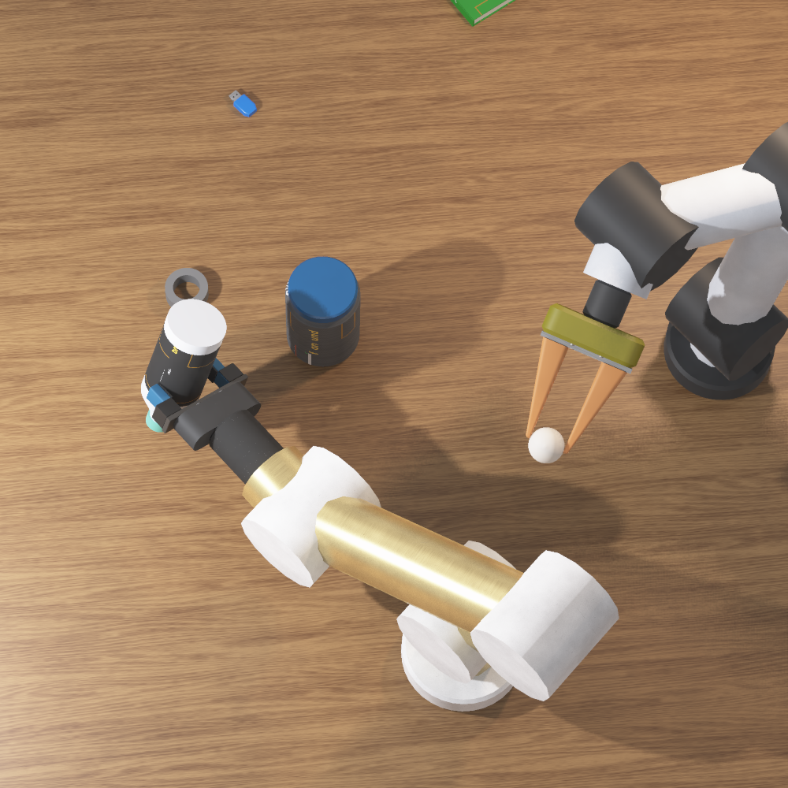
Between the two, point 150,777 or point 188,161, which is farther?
point 188,161

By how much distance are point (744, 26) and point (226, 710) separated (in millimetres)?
1089

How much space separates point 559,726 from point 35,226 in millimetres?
874

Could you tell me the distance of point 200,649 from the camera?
10.688ft

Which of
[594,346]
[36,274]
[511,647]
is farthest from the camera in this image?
[36,274]

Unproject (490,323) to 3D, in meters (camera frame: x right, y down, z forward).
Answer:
(0.115, -0.084, 3.427)

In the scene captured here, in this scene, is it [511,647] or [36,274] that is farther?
[36,274]

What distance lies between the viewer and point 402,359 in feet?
11.18

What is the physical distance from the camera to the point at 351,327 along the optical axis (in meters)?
3.33

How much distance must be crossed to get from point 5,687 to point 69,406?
13.72 inches

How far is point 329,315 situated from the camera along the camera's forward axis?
10.764 ft

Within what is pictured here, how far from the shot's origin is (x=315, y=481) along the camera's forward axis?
10.255ft

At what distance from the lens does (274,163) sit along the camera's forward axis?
350.7 cm

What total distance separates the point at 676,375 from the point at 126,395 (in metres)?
0.65

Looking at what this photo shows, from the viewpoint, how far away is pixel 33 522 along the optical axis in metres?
3.31

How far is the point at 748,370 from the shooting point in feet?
11.01

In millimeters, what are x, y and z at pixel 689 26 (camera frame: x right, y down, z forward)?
(369, -458, 3596)
